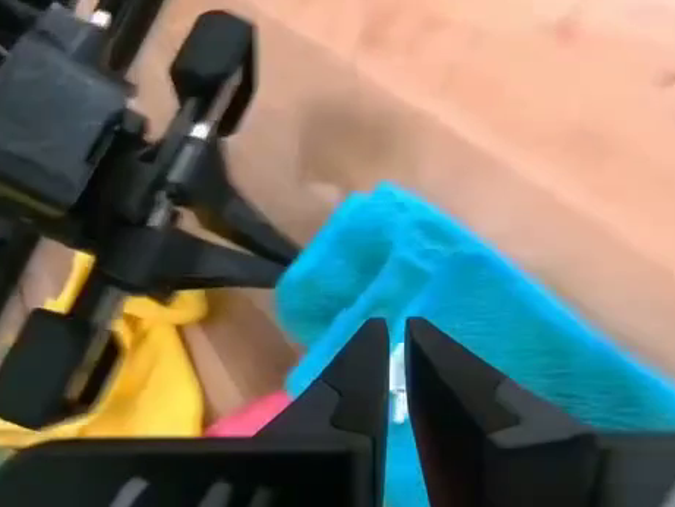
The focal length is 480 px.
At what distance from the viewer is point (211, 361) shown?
280 millimetres

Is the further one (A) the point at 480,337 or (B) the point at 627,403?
(A) the point at 480,337

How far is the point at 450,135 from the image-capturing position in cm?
21.1

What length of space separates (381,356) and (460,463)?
0.073ft

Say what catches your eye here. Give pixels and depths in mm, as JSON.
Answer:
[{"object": "teal towel", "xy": [521, 343], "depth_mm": 152}]

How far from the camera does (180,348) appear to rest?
291 mm

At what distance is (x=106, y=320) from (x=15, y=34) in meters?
0.119

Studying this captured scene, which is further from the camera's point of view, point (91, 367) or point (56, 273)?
point (56, 273)

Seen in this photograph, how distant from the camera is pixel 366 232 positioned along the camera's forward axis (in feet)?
0.606

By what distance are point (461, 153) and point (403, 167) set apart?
0.029 metres

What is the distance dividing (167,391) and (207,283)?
11.2 centimetres

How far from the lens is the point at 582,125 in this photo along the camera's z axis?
0.177 metres

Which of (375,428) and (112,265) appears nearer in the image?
(375,428)

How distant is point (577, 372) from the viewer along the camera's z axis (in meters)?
0.143

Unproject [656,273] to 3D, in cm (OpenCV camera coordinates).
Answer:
(10.7, 0.7, 15.4)

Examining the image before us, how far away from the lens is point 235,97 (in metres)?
0.220

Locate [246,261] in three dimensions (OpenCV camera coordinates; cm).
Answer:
(-4.0, 0.4, 20.9)

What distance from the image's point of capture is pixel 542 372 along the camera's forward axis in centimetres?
14.8
